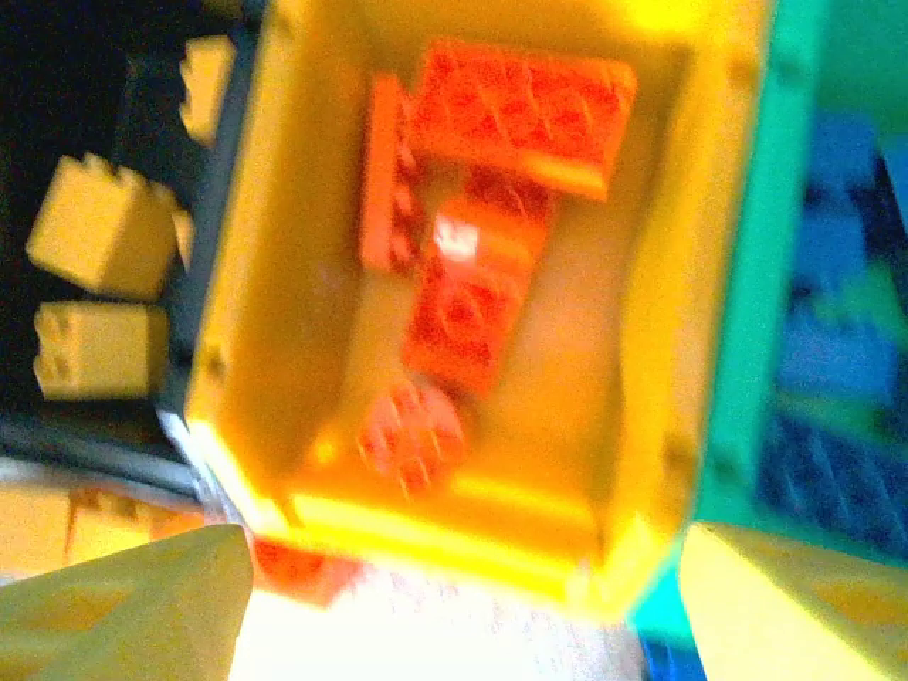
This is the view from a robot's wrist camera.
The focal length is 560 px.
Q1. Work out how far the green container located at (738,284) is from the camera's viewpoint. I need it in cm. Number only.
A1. 12.0

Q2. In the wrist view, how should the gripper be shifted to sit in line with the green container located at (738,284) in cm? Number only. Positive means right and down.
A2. 6.0, -3.1

